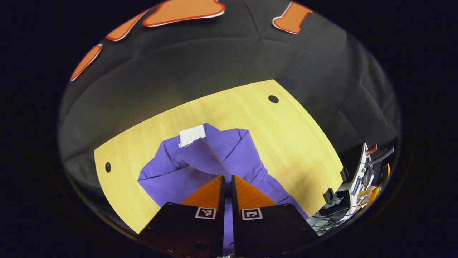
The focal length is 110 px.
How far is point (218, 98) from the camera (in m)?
0.48
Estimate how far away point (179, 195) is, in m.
0.27
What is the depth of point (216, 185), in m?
0.11
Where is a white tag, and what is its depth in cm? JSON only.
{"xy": [192, 135], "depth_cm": 38.4}
